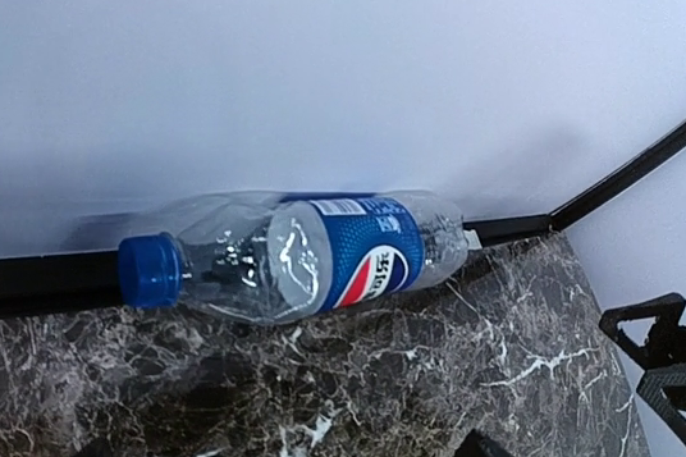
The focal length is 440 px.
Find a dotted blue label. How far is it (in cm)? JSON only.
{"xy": [379, 251], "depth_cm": 23.3}
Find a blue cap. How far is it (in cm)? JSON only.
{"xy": [149, 260], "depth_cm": 17.0}
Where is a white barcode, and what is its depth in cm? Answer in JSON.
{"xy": [330, 206], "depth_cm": 23.1}
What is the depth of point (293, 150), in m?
0.203
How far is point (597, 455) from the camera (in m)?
0.364
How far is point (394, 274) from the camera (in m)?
0.244
